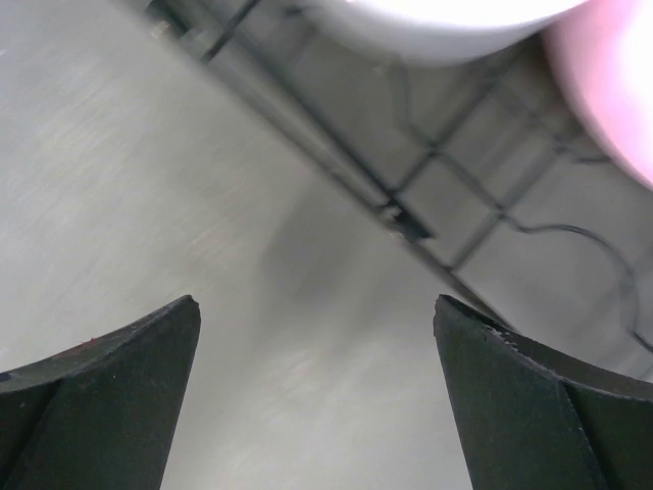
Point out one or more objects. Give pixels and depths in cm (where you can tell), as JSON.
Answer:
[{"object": "white bowl", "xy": [439, 21], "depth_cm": 12.4}, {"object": "pink bowl", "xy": [612, 82]}]

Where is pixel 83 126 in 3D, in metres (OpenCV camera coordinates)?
(-0.116, -0.058, 0.188)

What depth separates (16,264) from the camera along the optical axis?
0.661 feet

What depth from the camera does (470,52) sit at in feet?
0.515

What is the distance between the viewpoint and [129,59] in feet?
0.597

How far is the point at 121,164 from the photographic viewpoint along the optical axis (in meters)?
0.191

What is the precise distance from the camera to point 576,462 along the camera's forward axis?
0.219ft

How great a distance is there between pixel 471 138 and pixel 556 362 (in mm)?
125

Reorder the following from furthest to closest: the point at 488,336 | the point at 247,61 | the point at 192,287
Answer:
the point at 192,287
the point at 247,61
the point at 488,336

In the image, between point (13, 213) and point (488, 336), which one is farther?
point (13, 213)

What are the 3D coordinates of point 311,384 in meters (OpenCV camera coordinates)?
(-0.008, 0.071, 0.209)

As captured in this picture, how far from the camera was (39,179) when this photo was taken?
0.634 feet

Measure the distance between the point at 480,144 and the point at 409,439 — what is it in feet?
0.512

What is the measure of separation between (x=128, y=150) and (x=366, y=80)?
0.385ft

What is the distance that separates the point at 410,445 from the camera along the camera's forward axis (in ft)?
0.703

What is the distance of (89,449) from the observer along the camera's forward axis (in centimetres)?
7.8

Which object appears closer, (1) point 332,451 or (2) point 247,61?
(2) point 247,61
